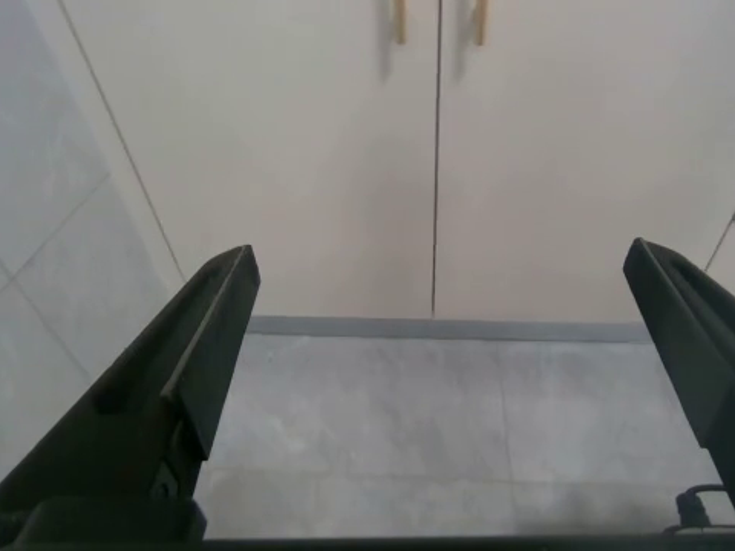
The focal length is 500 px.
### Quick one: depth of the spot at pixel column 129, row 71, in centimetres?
I'd say 56.9 centimetres.

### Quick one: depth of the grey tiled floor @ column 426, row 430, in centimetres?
I'd say 78.2 centimetres.

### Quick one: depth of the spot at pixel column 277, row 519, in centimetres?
I'd say 70.2 centimetres.

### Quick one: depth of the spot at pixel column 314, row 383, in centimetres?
I'd say 85.6 centimetres.

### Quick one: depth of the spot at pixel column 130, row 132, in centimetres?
I'd say 62.2 centimetres.

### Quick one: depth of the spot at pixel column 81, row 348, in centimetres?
I'd say 63.5 centimetres.

